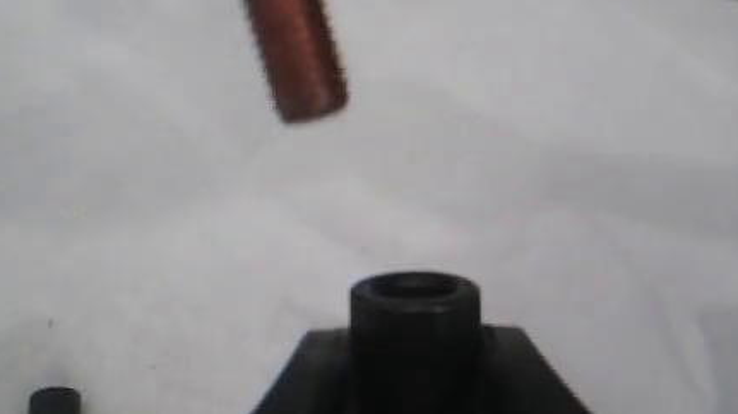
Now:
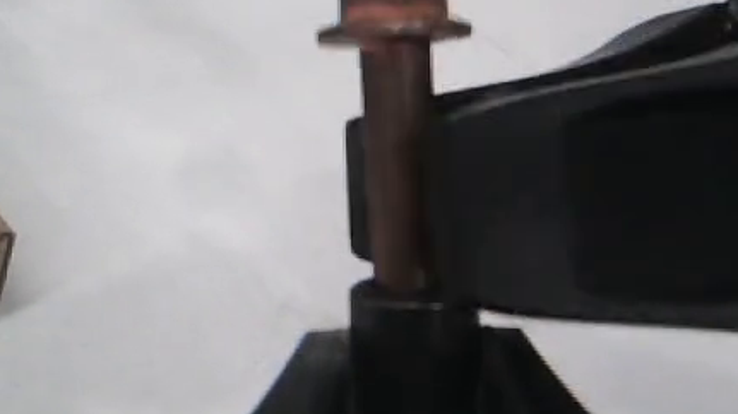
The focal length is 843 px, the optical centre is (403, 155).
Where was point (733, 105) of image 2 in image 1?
moved
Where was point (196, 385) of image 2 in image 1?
[111, 232]
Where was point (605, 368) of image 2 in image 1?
[534, 168]
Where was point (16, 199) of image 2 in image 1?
out of view
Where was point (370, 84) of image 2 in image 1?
moved
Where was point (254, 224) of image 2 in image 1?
[152, 62]
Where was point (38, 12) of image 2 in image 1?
out of view
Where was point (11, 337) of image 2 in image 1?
out of view
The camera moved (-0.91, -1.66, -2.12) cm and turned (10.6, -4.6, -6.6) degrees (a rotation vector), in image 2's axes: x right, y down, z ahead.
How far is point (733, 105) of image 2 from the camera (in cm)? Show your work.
In image 1: it moved, so can't triangulate
Depth ≈ 9.3 cm
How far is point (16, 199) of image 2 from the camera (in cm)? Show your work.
In image 1: out of view, so can't triangulate
Depth ≈ 41.6 cm
